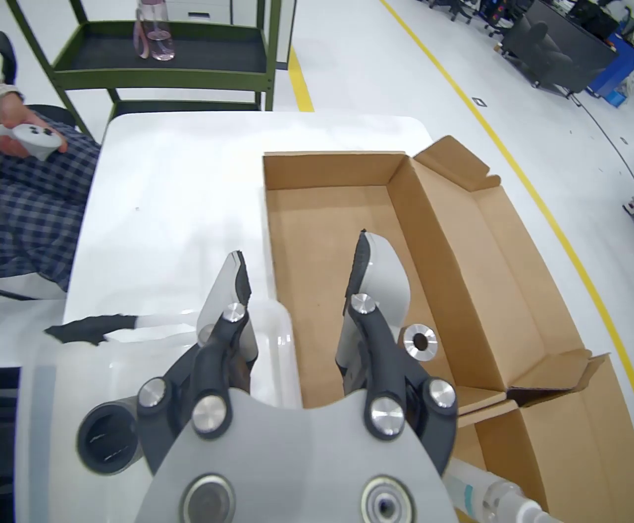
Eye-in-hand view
The depth at the metal bushing at 420,341 is 25 centimetres.
Along the camera's viewing axis, pixel 91,488 is 20 centimetres out.
As for pixel 55,335 and pixel 122,233, the farther away is pixel 122,233.
Pixel 447,161 is at a depth of 36 centimetres.
Relative to the camera, pixel 501,39 is deeper than pixel 385,206 by 246 centimetres.
Seen from the camera, pixel 506,456 lies at a depth of 22 centimetres.
